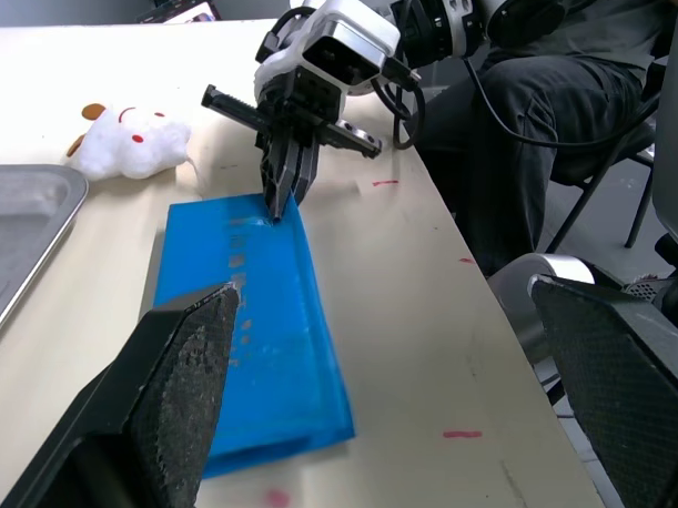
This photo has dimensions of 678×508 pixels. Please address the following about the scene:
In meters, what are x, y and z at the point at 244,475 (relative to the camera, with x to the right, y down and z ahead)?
(-0.039, 0.091, 0.179)

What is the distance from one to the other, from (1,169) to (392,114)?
316 mm

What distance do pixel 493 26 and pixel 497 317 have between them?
215 millimetres

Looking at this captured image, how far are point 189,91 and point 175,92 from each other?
1.4 centimetres

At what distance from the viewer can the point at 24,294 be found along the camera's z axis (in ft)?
0.824

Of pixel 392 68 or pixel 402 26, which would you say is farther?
pixel 402 26

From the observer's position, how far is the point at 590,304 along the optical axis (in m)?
0.080

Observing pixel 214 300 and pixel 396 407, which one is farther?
pixel 396 407

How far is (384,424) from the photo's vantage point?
19.2cm

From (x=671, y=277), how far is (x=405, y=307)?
266 mm

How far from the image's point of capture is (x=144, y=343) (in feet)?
0.226

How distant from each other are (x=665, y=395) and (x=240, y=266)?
208mm

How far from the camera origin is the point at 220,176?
340 mm

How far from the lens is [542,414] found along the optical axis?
0.195 metres

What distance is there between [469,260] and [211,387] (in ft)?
0.707

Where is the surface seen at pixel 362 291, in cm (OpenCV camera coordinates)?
(1.3, 2.1, 25.2)

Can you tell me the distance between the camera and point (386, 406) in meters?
0.198

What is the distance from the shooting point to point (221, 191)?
1.071 ft

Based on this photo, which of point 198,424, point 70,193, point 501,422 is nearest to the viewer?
point 198,424

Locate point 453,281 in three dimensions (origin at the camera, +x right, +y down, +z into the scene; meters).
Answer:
(0.068, 0.016, 0.257)

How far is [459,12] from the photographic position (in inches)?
12.44

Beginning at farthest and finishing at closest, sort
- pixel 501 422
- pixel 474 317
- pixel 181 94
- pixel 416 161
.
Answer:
pixel 181 94 → pixel 416 161 → pixel 474 317 → pixel 501 422

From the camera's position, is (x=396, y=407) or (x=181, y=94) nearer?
(x=396, y=407)
